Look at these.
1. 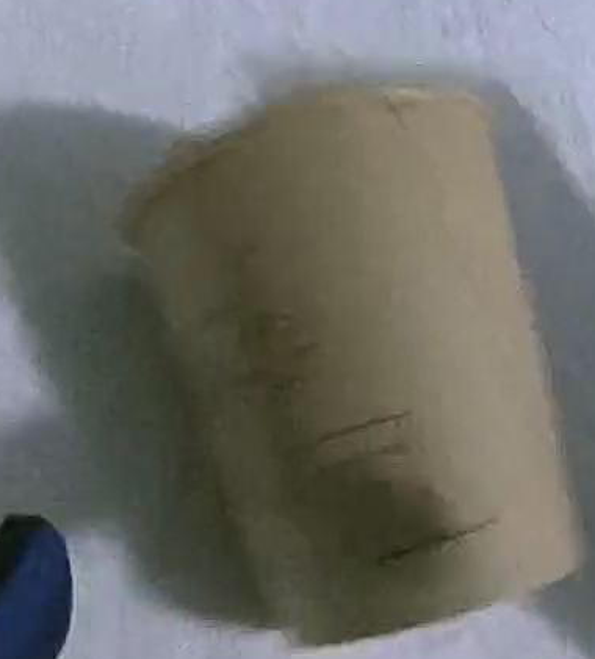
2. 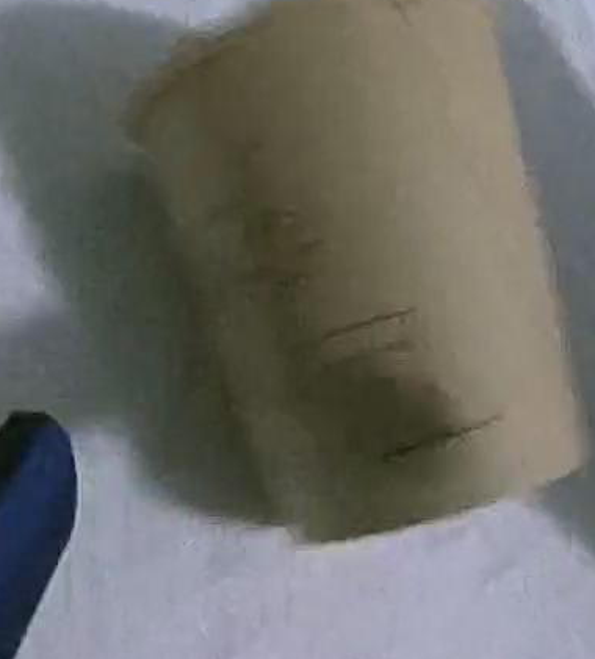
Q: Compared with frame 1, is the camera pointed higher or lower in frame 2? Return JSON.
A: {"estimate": "lower"}
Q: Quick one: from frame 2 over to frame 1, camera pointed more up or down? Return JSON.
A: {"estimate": "up"}
